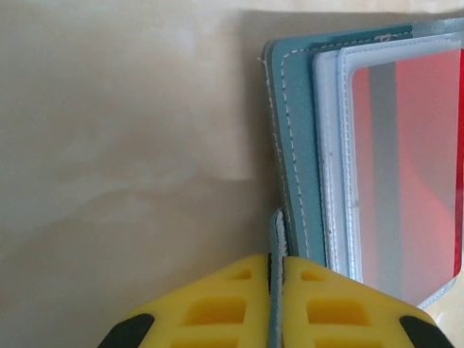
How much space is there between your fingertips and the red card near (417, 166) (centimeters)? Tell me briefly. -> The fingertips are 5.5 centimetres from the red card near (417, 166).
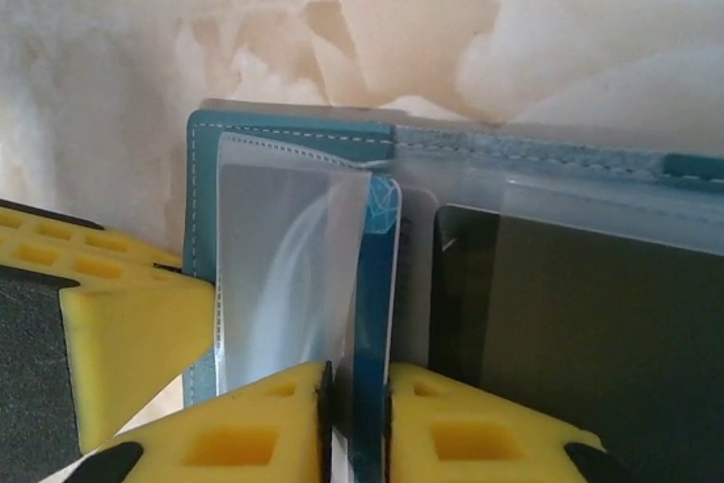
How much space is there between your fingertips and the sleeve near (280, 280) (centimeters)? Tell me briefly. -> The fingertips are 2.7 centimetres from the sleeve near (280, 280).
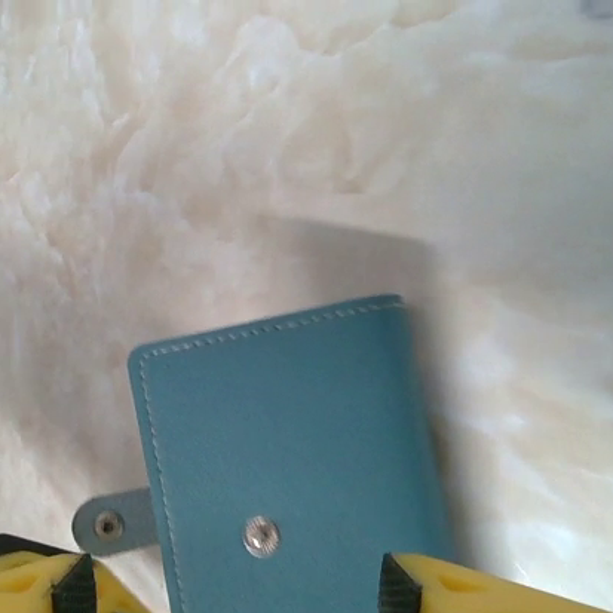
How much space is there between your fingertips and the snap stud near (261, 536) (centimeters)? Tell me briefly. -> The fingertips are 4.7 centimetres from the snap stud near (261, 536).
